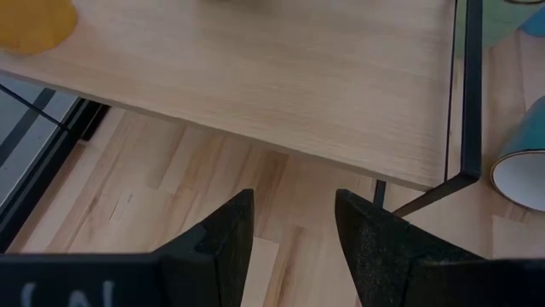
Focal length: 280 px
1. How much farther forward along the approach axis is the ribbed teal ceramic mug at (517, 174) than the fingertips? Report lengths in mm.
192 mm.
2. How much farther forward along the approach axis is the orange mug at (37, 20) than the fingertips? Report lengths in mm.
144 mm.
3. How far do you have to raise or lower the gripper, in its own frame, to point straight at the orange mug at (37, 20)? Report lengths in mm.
82 mm up.
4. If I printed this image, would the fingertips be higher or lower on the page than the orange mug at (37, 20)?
Lower.
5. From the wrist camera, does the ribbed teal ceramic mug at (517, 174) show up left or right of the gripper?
Right.
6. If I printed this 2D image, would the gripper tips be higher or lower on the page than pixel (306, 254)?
Higher.
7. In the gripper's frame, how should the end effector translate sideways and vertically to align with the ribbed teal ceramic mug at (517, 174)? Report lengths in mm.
268 mm right and 71 mm down.
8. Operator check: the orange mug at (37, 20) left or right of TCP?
Left.
